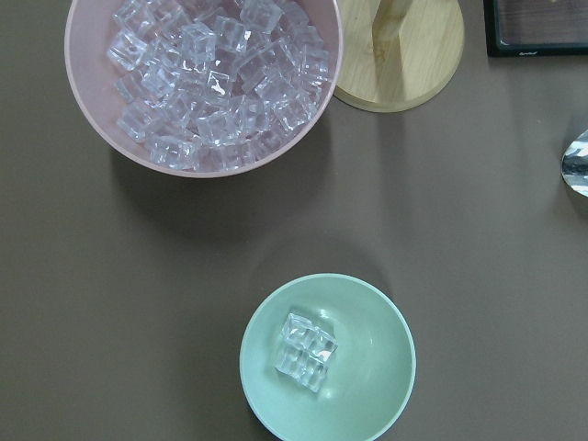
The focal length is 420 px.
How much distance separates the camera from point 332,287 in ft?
1.170

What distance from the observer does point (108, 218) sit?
390 millimetres

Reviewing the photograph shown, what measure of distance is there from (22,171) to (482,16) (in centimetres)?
46.0

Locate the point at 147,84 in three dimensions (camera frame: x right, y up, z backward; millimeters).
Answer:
(-121, 110, -347)

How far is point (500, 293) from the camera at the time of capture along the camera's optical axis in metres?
0.390

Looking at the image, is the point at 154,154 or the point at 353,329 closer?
the point at 154,154

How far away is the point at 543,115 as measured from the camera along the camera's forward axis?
0.403 metres

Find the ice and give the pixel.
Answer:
(306, 351)

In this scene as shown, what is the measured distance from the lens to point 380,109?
1.307 ft

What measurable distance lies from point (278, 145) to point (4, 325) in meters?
0.298

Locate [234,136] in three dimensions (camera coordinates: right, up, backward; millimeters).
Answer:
(-48, 65, -335)

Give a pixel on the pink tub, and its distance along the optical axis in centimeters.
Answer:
(202, 84), 35.3 centimeters

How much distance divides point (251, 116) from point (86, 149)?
0.560ft

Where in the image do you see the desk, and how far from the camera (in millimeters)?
(138, 276), 387 millimeters

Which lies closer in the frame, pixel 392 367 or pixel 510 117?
pixel 392 367

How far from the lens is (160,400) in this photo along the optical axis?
0.378m

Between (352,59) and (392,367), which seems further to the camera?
(352,59)

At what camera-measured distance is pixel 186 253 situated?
1.277ft

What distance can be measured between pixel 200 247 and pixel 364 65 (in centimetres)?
22.6

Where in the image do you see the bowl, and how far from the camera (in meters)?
[326, 356], 0.373 meters

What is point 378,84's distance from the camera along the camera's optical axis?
1.287ft

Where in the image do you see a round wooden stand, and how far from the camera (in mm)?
(400, 55), 394 mm
